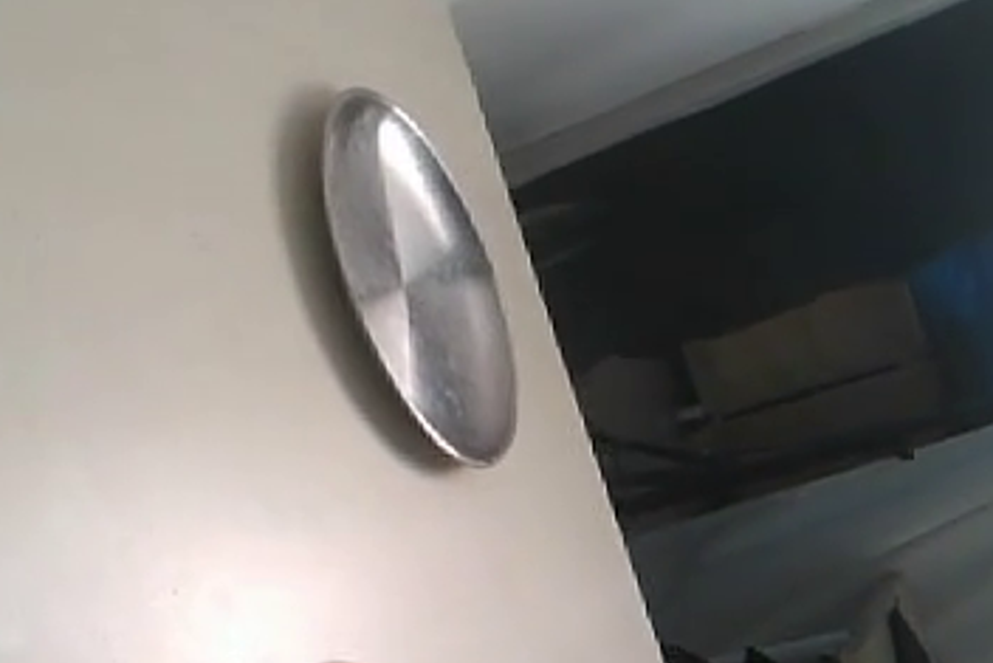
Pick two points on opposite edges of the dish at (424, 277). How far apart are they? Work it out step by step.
Real span: about 19.6 cm
Opposite edges: (348, 90), (487, 463)
Span in pixels = sqrt((487 - 348)^2 + (463 - 90)^2) = 398 px
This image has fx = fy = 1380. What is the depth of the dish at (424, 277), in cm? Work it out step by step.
Depth = focal length * real span / span in pixels = 1380 * 19.6 / 398 = 68.0 cm
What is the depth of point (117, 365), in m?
0.464
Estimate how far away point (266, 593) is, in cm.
50.2
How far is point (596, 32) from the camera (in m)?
1.102
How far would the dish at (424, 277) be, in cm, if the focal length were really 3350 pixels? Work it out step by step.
Depth = focal length * real span / span in pixels = 3350 * 19.6 / 398 = 165.0 cm
